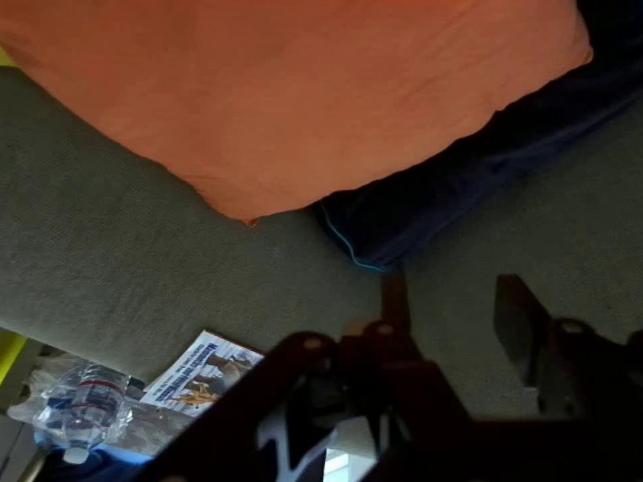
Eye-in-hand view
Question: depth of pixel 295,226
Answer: It's 23.7 inches away.

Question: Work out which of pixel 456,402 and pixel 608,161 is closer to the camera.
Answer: Should be pixel 456,402.

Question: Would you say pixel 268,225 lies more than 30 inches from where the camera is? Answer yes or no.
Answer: no

